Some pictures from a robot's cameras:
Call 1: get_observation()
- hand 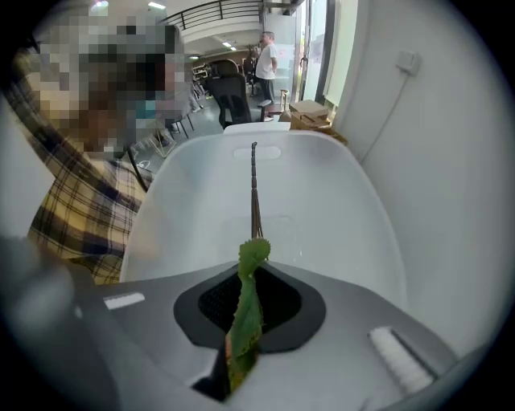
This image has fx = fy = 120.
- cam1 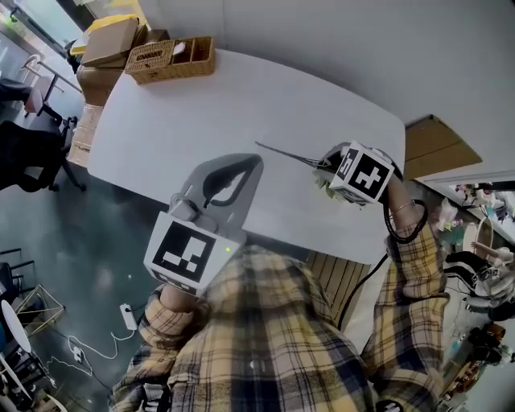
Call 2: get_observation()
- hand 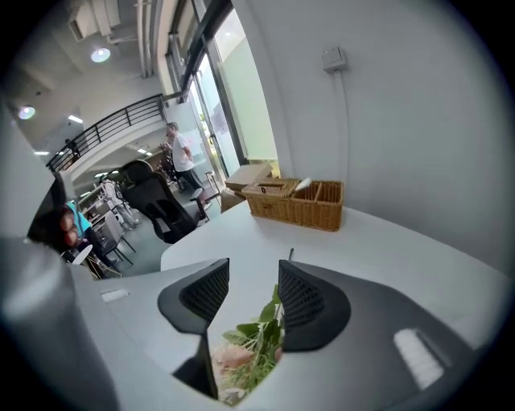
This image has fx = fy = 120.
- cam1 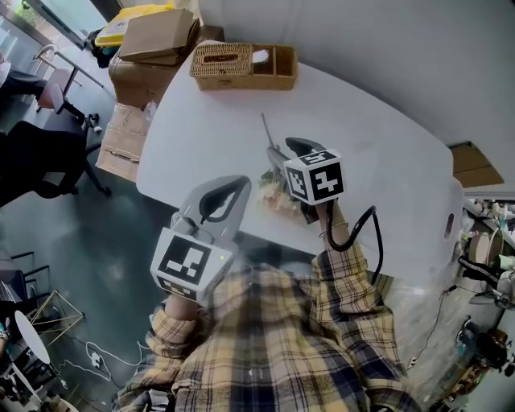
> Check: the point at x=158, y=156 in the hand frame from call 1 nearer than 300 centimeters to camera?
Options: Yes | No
Yes
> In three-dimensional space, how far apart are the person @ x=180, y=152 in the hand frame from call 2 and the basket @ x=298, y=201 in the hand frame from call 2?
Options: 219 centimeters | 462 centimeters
219 centimeters
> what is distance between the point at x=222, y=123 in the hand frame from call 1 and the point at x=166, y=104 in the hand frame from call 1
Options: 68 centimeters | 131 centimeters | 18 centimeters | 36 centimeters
131 centimeters
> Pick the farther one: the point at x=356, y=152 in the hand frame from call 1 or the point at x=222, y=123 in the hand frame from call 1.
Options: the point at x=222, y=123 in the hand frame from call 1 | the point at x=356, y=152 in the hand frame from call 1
the point at x=222, y=123 in the hand frame from call 1
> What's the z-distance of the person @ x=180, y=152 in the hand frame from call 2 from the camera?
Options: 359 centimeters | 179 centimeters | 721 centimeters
179 centimeters
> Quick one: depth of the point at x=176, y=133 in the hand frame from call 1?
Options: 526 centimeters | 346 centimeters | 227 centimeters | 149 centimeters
227 centimeters
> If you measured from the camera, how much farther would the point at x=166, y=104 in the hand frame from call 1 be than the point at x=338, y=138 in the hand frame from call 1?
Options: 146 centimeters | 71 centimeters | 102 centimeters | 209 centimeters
102 centimeters
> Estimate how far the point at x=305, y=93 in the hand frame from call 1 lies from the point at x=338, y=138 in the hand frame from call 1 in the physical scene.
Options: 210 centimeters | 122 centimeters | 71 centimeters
210 centimeters
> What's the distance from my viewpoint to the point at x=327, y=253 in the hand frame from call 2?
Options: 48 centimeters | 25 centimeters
25 centimeters
